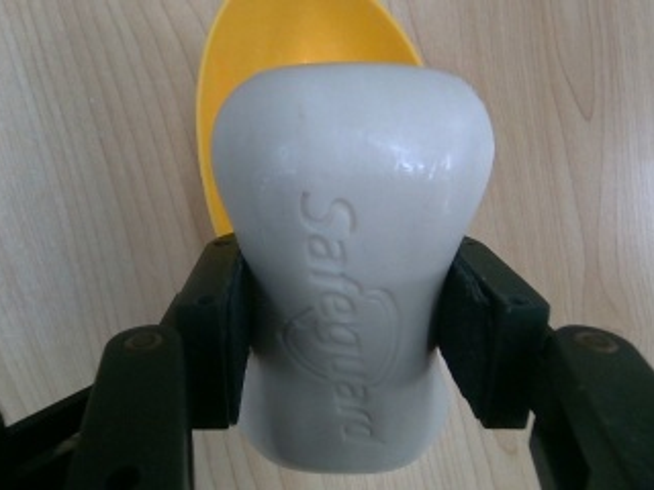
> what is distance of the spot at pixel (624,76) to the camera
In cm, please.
Somewhere near 20.6 centimetres.
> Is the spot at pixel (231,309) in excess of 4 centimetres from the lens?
yes
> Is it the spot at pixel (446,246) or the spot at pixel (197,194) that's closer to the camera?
The spot at pixel (446,246), I think.
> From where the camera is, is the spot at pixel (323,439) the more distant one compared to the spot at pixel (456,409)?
no
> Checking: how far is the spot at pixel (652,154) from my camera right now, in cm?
The camera is 21.3 centimetres from the spot at pixel (652,154).
